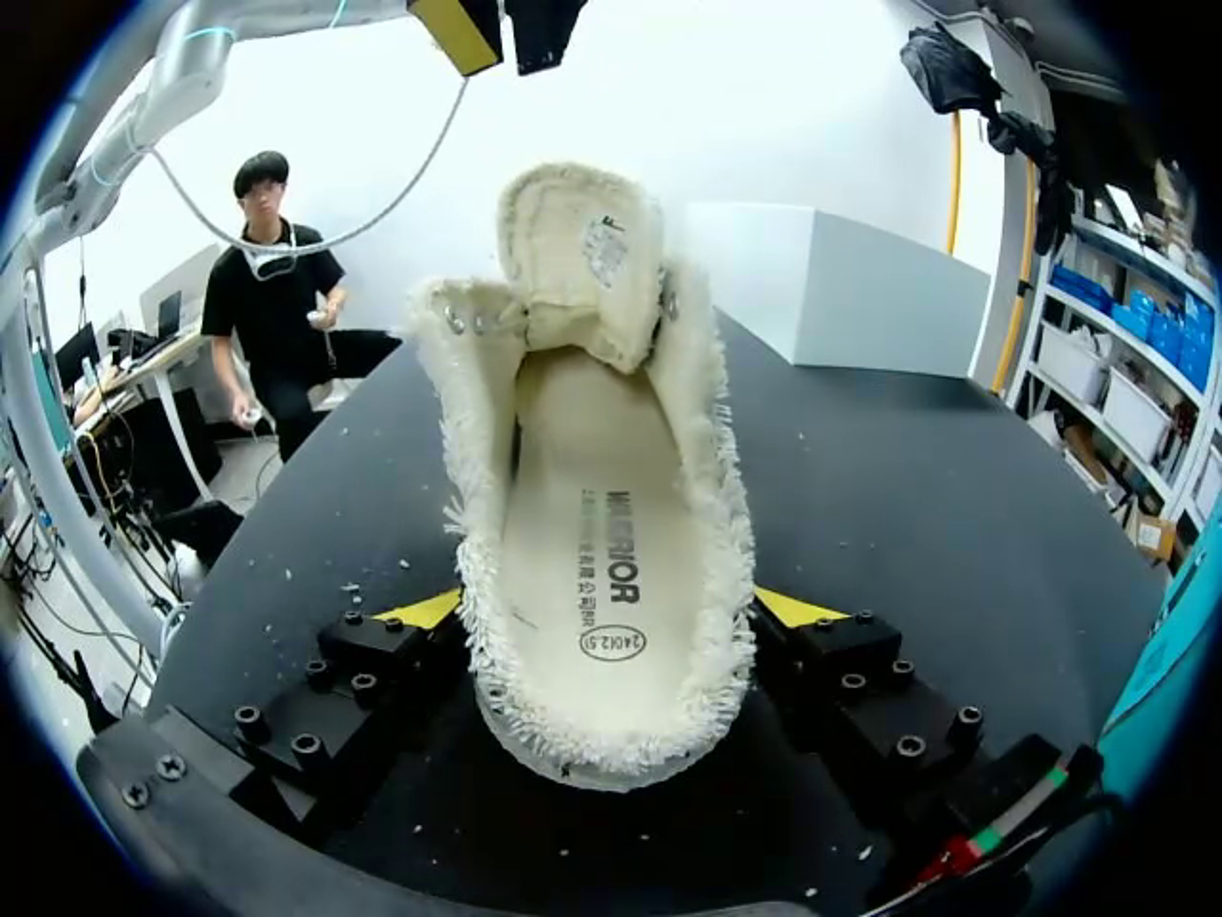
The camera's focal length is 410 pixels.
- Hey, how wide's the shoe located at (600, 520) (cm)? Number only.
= 7.2
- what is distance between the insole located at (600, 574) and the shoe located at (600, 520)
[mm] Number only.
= 21
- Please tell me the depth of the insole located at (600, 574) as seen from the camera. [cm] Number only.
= 11.6
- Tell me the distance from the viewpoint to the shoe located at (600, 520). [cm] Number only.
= 13.1
